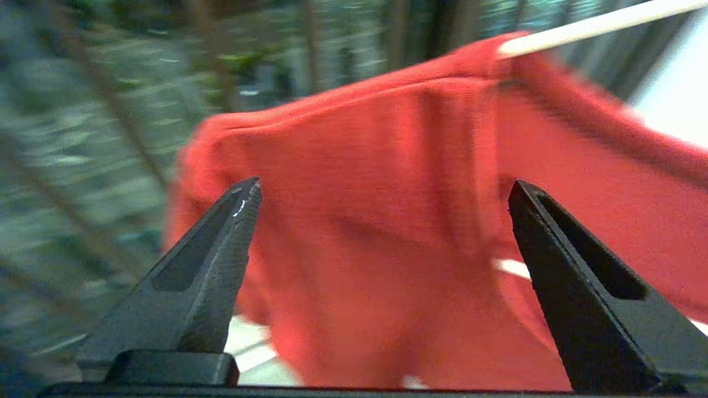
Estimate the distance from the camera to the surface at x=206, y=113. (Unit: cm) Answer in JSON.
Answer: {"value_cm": 55.3}
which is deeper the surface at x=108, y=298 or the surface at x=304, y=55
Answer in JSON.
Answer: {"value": "surface at x=108, y=298"}
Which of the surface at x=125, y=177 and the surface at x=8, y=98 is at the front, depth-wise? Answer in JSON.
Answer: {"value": "surface at x=8, y=98"}
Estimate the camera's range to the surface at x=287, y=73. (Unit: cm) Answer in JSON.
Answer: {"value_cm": 55.9}
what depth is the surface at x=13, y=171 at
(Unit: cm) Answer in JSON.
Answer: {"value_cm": 48.3}
